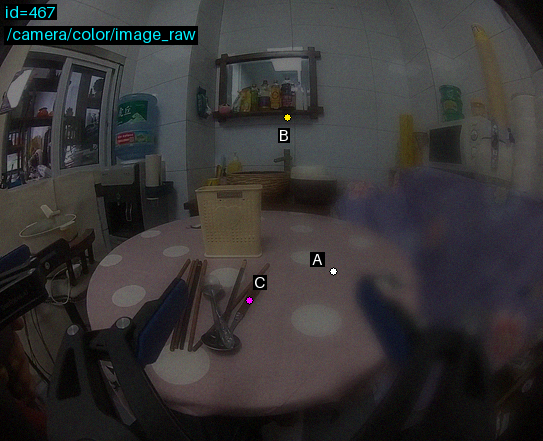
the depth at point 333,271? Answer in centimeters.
40 cm.
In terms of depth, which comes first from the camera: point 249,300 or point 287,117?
Point 249,300.
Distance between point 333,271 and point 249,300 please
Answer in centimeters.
18 cm.
